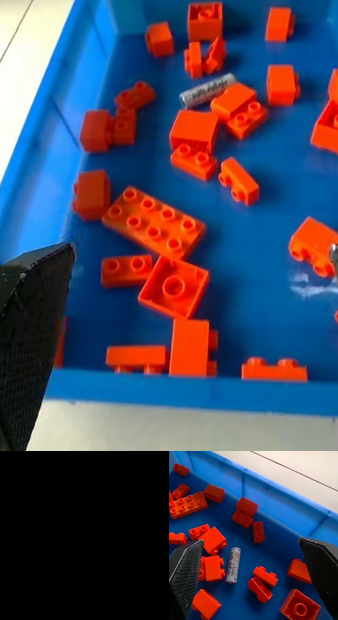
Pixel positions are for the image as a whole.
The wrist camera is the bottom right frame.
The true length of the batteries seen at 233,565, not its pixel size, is 4cm.
